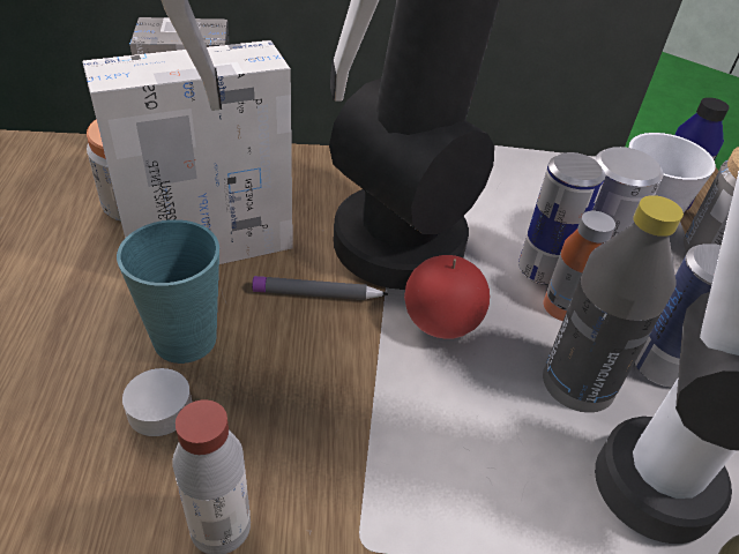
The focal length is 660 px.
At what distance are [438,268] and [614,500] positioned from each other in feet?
0.773

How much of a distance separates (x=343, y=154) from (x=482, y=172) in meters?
0.134

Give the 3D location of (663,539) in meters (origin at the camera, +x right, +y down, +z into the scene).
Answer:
(0.218, 0.195, 0.490)

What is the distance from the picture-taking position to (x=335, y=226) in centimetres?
68.9

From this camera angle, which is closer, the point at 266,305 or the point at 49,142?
the point at 266,305

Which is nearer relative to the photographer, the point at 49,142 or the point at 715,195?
the point at 715,195

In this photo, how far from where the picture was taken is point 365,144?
607 mm

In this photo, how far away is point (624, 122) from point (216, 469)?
1.004 metres

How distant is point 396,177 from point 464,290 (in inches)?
4.61

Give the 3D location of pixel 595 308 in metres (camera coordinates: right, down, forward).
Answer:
(0.173, 0.024, 0.506)

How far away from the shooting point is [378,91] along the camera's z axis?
0.620 m

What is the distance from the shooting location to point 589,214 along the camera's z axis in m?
0.602

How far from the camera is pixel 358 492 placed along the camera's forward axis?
0.510 meters

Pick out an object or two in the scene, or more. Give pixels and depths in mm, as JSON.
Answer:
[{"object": "cup", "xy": [176, 304], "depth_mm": 523}, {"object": "box", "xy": [199, 144], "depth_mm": 579}, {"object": "cylinder", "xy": [156, 401], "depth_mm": 531}, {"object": "marker", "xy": [314, 289], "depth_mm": 647}]

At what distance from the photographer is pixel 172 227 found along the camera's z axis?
56.2 centimetres

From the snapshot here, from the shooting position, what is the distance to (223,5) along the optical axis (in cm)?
99.8

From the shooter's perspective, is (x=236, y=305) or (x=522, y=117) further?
(x=522, y=117)

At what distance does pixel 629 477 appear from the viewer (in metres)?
0.496
